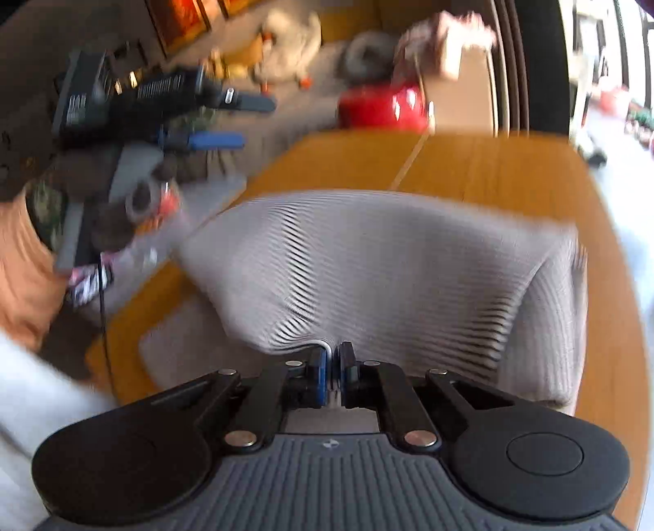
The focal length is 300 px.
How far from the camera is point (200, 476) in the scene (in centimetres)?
4.3

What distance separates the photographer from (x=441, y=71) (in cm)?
68.5

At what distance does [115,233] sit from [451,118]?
3.117 feet

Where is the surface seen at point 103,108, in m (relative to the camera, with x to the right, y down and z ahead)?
(-0.165, -0.123, 0.149)

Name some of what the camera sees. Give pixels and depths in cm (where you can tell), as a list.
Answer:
- ribbed grey garment (388, 270)
- wooden worktop (511, 163): 33.9 cm

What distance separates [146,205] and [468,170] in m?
0.364

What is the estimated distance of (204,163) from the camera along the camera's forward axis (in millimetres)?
1487

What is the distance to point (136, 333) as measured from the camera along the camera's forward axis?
0.287 metres

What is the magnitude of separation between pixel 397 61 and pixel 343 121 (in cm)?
41.5

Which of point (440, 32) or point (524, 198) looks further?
point (440, 32)

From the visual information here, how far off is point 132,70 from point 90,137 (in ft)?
10.811

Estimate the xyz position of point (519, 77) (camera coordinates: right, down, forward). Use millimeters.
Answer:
(676, -714, 750)

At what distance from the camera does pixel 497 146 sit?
38.4 cm

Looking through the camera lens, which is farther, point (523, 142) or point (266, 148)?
point (266, 148)

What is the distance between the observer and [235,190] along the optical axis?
81.6cm

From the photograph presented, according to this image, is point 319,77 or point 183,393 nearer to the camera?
point 183,393

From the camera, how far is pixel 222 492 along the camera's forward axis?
4.1 cm

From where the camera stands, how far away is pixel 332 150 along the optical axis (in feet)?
1.680
